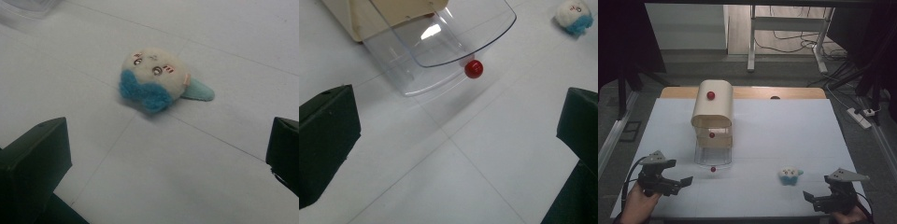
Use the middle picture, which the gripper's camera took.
[INFO] real distance the knob at (473, 70) to the point at (390, 63) (centimetres): 8.8
[INFO] depth reading for the knob at (473, 70) (centimetres): 18.0
[INFO] the point at (492, 148) camera distance (centimetres): 19.5
[INFO] the point at (463, 165) camera range (centimetres): 18.0
[INFO] Distance (the point at (487, 135), the point at (489, 115)) (centimetres): 2.4
[INFO] depth reading for the point at (525, 150) (centimetres): 20.5
[INFO] the point at (576, 109) depth estimate (centimetres): 7.9
